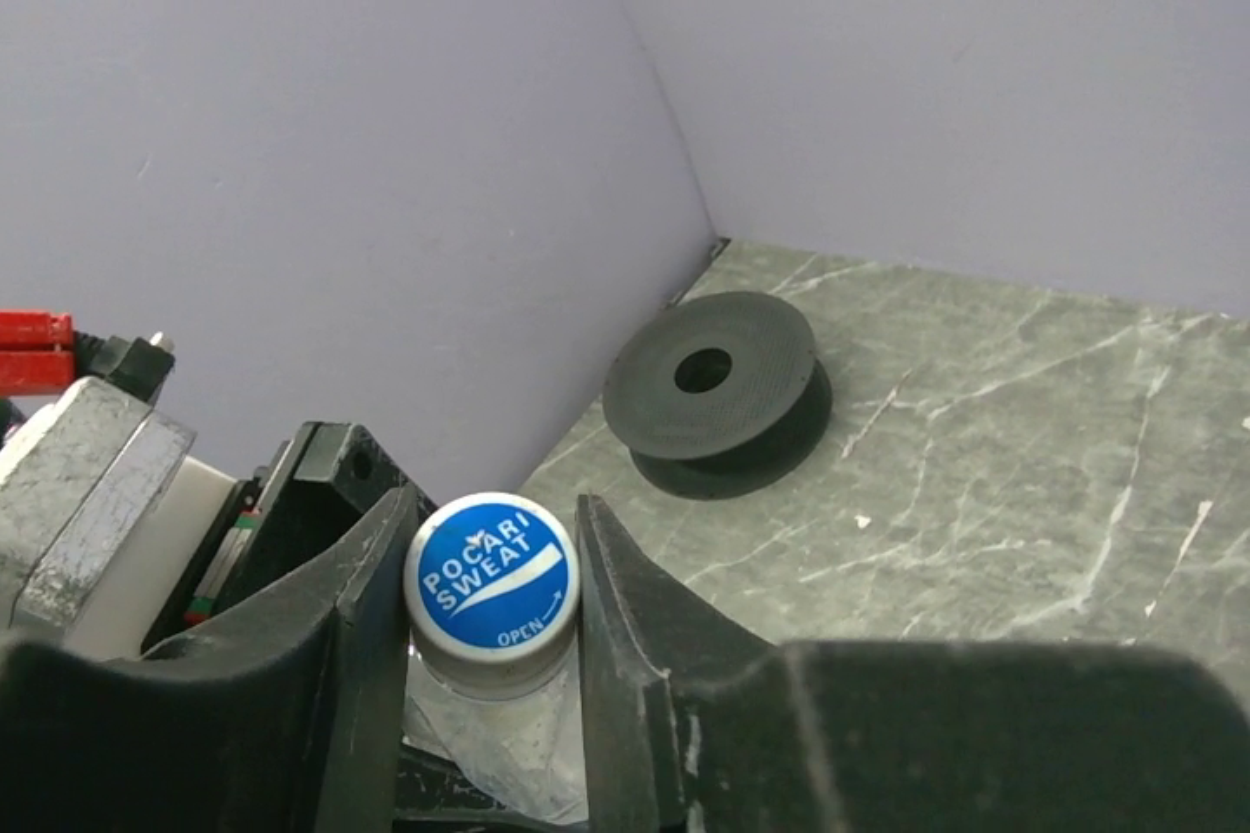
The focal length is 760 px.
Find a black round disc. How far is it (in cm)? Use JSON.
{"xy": [716, 398], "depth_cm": 65.9}
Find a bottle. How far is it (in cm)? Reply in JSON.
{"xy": [490, 580], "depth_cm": 12.2}
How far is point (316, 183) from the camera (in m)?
0.618
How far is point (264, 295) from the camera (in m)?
0.617
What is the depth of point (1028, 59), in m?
0.526
